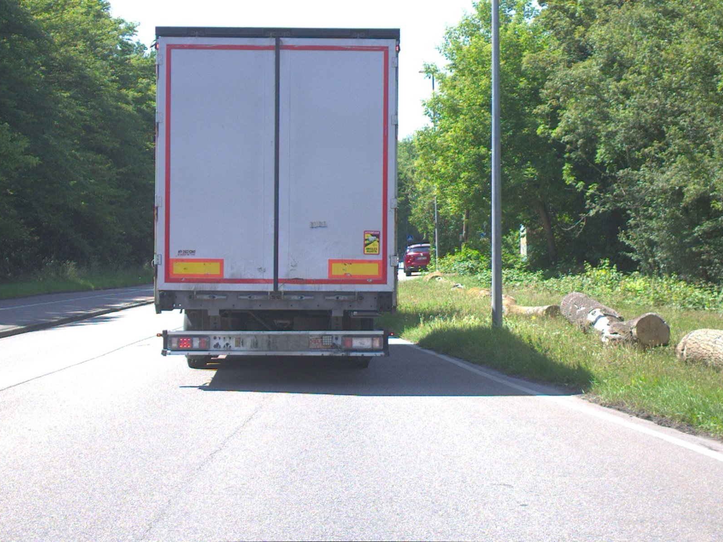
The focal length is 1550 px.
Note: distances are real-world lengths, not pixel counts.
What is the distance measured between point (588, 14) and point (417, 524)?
4054cm

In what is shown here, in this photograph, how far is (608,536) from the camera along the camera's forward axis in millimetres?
8114

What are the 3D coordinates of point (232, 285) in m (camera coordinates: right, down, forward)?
(-1.31, 0.15, 15.73)

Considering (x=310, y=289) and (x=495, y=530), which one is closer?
(x=495, y=530)

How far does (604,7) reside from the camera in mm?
42826

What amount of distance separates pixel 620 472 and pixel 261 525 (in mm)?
3170

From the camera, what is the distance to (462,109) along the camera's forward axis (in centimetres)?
5350

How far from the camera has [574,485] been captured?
9.84 meters

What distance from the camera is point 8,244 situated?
62.0m

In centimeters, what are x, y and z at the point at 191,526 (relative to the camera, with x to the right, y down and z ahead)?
(-92, 139, 842)

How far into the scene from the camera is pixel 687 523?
847 centimetres

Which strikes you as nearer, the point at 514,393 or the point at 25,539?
the point at 25,539

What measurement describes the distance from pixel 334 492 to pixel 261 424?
12.3 feet

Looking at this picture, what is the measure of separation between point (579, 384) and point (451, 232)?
144ft

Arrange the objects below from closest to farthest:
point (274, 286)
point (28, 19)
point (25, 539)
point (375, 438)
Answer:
point (25, 539) → point (375, 438) → point (274, 286) → point (28, 19)

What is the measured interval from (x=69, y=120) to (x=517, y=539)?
51678 mm

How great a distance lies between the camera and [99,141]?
67.3m

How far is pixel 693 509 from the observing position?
888 cm

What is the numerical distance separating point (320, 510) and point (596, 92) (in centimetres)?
3299

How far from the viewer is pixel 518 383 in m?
17.3

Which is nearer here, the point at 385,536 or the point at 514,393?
the point at 385,536

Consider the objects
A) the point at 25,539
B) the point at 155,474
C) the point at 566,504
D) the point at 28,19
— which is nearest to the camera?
the point at 25,539

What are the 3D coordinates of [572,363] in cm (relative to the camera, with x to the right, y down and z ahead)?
(251, 109, 1843)
